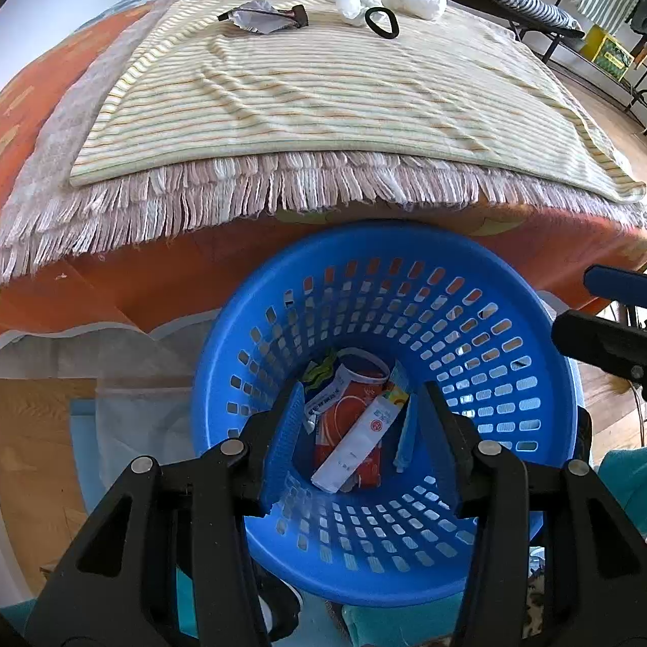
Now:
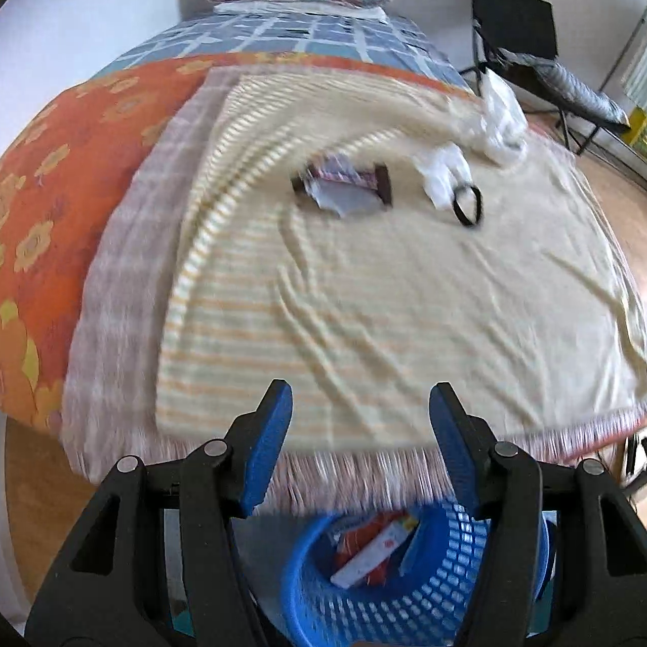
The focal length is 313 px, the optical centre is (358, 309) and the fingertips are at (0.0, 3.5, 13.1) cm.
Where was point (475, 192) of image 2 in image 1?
[388, 13]
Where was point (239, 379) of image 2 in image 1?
[156, 124]
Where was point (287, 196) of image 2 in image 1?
[216, 32]
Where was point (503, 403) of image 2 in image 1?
[441, 130]
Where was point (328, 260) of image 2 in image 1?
[246, 52]
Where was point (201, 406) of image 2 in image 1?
[116, 149]
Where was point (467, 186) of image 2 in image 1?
[378, 9]
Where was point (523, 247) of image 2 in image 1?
[448, 54]
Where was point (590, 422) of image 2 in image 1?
[566, 186]
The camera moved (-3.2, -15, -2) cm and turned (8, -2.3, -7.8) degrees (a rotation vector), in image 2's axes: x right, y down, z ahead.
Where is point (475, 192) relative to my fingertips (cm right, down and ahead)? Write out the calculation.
Match in image 1: (388, 13)
Lens distortion: too large to triangulate
Depth by eye ~ 26.4 cm
Right of the camera ~ 10.9 cm
Down from the camera ~ -11.0 cm
From the fingertips = (right, down, depth) - fingertips = (10.9, -11.0, 26.4) - (0.0, 3.5, 13.1) = (10.9, -14.5, 13.3) cm
Between the fingers? no
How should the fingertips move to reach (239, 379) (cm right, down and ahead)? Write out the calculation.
Match in image 1: (156, 124)
Lens distortion: too large to triangulate
Depth by eye ~ 17.3 cm
Right of the camera ~ -7.1 cm
Down from the camera ~ 4.2 cm
From the fingertips = (right, down, depth) - fingertips = (-7.1, 4.2, 17.3) - (0.0, 3.5, 13.1) = (-7.1, 0.7, 4.2) cm
Between the fingers? no
